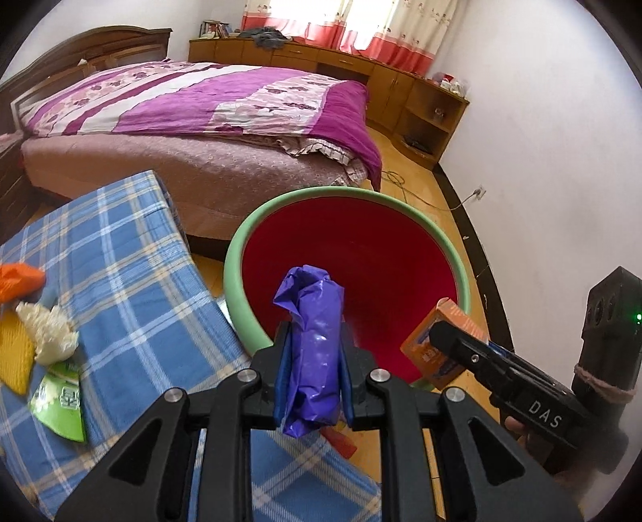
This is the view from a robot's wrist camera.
Query: which is deeper the spot at pixel (429, 93) or the spot at pixel (281, 77)
Result: the spot at pixel (429, 93)
Query: Which lies at the greater depth: the spot at pixel (227, 65) or the spot at pixel (357, 64)?
Result: the spot at pixel (357, 64)
Query: Is the spot at pixel (120, 361) further away from the camera than the spot at pixel (411, 247)? Answer yes or no.
Result: no
Query: I want to know how far the spot at pixel (405, 100) is from the camera.
Result: roughly 2.00 m
Query: I want to know how far the spot at pixel (357, 64) is from the spot at pixel (120, 361).
Result: roughly 3.00 m
